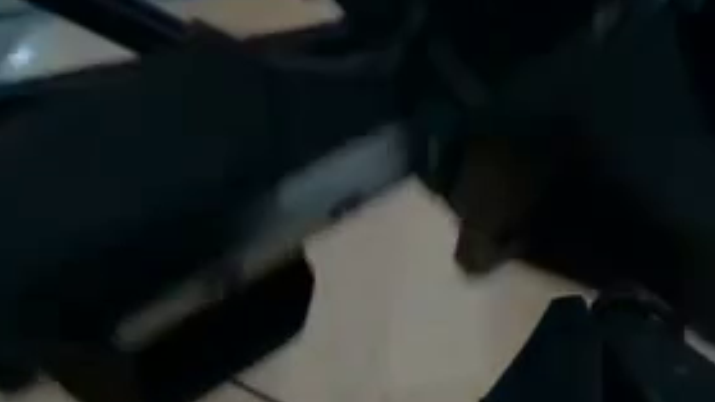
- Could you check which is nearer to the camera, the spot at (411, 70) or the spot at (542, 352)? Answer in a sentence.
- Of the two, the spot at (411, 70) and the spot at (542, 352), the one nearest the camera is the spot at (542, 352).
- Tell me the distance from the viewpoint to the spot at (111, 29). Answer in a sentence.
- From the look of it, the spot at (111, 29) is 45.1 cm from the camera.
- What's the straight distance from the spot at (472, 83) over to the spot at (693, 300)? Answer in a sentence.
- The Euclidean distance from the spot at (472, 83) to the spot at (693, 300) measures 4.8 cm.
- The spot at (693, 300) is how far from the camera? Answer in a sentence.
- From where the picture was taken, the spot at (693, 300) is about 12.2 cm away.
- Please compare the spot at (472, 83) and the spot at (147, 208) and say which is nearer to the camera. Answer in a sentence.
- Of the two, the spot at (472, 83) and the spot at (147, 208), the one nearest the camera is the spot at (147, 208).
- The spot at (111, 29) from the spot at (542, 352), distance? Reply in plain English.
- Straight-line distance, the spot at (111, 29) to the spot at (542, 352): 40.5 cm.
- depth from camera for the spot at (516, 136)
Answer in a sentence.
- The distance between the camera and the spot at (516, 136) comes out to 10.9 cm.
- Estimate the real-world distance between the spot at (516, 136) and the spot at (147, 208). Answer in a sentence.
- The segment joining the spot at (516, 136) and the spot at (147, 208) has a length of 4.6 cm.
